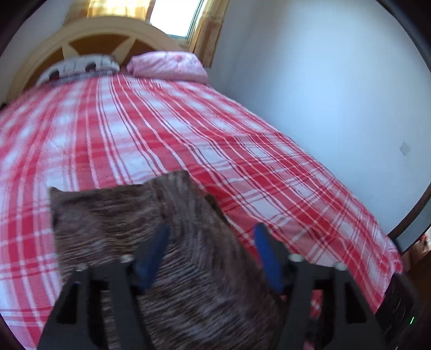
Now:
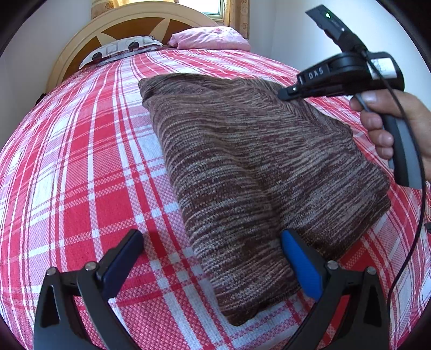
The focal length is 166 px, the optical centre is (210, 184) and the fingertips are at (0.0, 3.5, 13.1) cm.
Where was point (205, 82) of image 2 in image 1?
[105, 204]
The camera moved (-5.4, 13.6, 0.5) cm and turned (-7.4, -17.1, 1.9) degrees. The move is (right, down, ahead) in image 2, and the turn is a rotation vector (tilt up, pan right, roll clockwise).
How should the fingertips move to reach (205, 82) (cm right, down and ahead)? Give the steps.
In image 1: (105, 204)
Lens distortion: too large to triangulate
Depth by eye ≈ 19.3 cm
Right of the camera ≈ -0.7 cm
Down from the camera ≈ -13.7 cm
From the fingertips = (right, down, depth) - fingertips = (-0.7, -13.7, 19.3) - (0.0, 3.5, 13.1) = (-0.7, -17.2, 6.2) cm
Between the fingers? no
